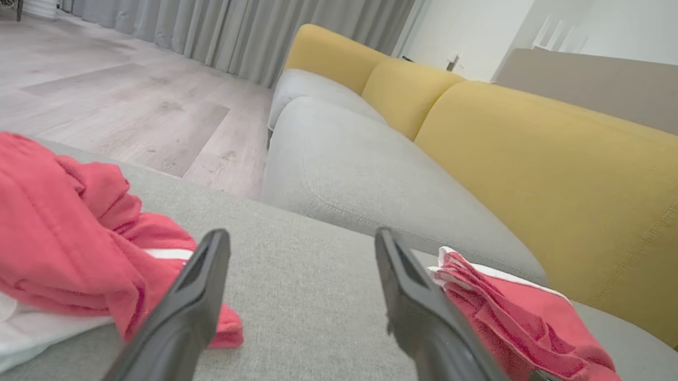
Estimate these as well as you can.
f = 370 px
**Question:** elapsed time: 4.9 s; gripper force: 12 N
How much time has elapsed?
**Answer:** The elapsed time is 4.9 s.

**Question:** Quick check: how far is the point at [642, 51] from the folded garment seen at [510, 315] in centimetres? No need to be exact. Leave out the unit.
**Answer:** 172

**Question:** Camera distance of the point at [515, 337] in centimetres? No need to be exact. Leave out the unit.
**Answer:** 26

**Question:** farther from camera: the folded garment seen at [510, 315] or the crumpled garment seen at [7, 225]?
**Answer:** folded garment

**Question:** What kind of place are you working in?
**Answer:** It looks like a living room with a large sofa, long curtains and a wood-look floor.

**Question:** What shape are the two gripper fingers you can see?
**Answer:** They are long and narrow, with rounded tips.

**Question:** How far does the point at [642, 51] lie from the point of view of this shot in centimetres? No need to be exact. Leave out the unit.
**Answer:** 151

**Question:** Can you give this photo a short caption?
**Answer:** Red and white fabric on a sofa

